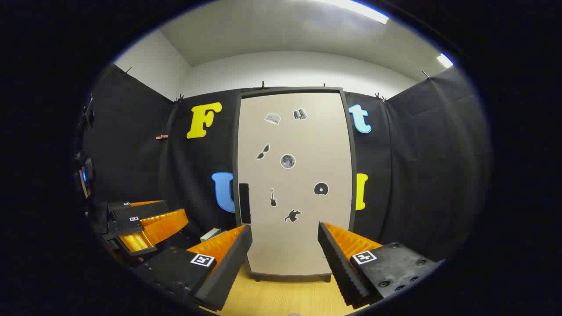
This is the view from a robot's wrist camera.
**Question:** What's the camera depth reading for the surface at (305, 139), in inches? No need to be exact. Write numbers in words.
**Answer:** sixteen inches

**Question:** Checking: how far is the surface at (354, 65) from my camera right now, in inches? No need to be exact. Write numbers in words.
**Answer:** forty inches

**Question:** Between the surface at (373, 72) and the surface at (251, 203), which is nearer the lens?
**Answer:** the surface at (251, 203)

**Question:** I'd like the distance from the camera to the surface at (296, 127). Measure in inches. No need to be exact. Write numbers in words.
**Answer:** seventeen inches

